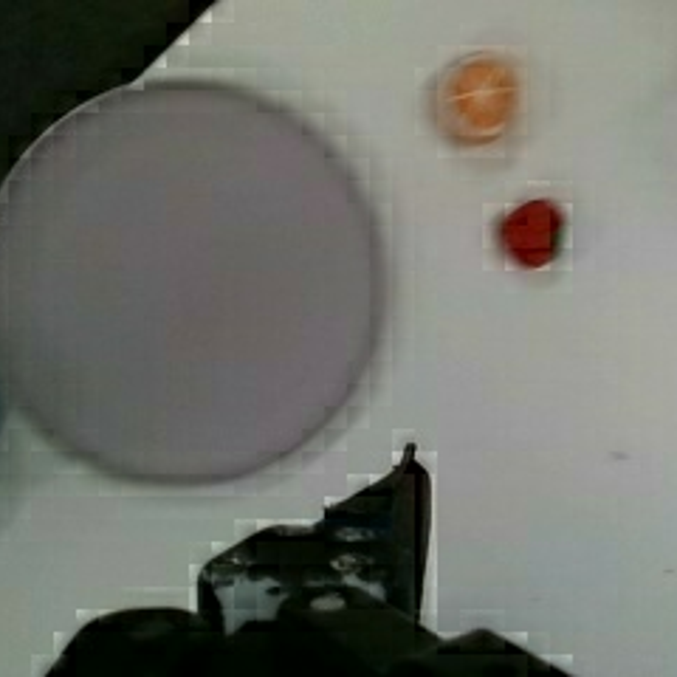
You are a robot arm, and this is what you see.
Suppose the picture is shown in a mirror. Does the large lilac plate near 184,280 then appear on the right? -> yes
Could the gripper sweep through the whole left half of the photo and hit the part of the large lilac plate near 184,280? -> yes
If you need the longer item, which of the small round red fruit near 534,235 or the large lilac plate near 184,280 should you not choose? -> the small round red fruit
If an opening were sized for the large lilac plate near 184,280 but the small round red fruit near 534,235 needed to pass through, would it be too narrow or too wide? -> too wide
